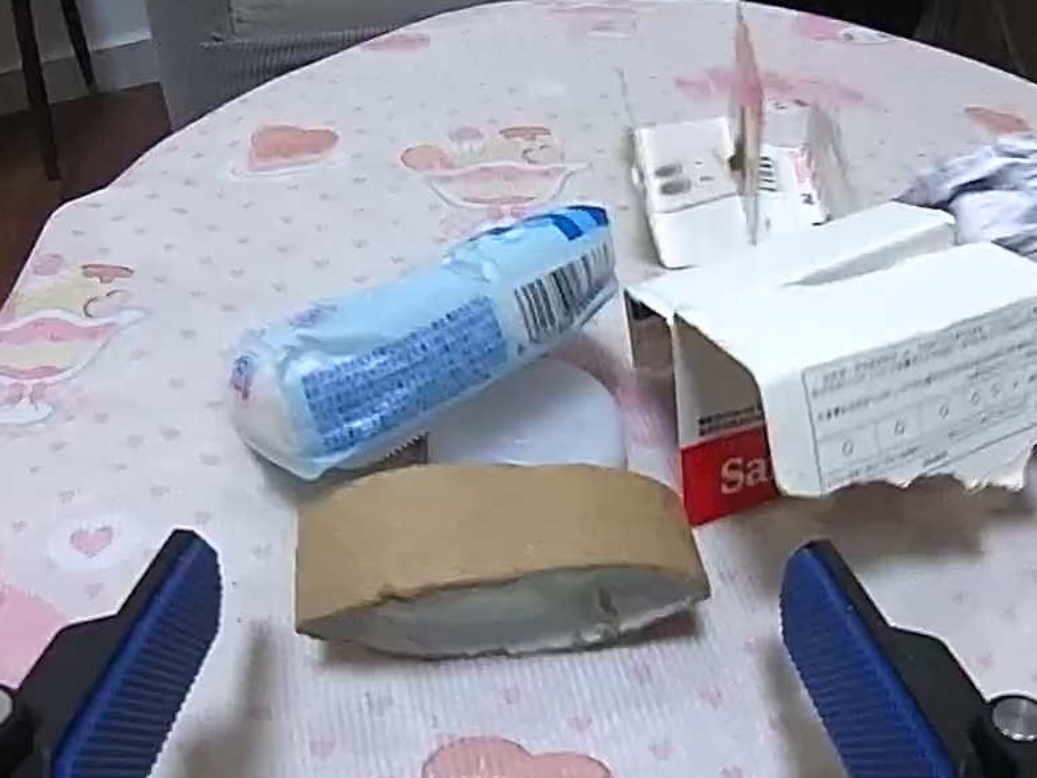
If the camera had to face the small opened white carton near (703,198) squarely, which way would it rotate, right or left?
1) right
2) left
1

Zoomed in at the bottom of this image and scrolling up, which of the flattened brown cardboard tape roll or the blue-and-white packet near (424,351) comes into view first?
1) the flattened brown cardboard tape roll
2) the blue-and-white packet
1

